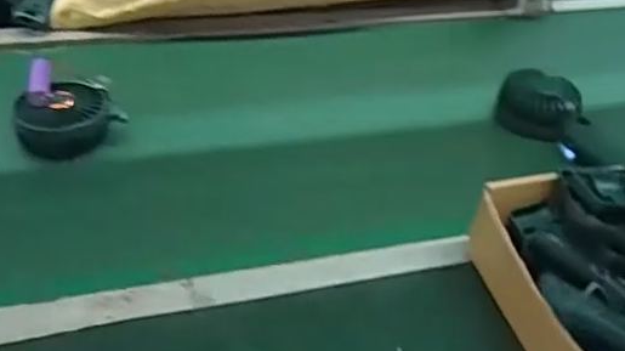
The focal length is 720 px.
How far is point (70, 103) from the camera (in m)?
0.677
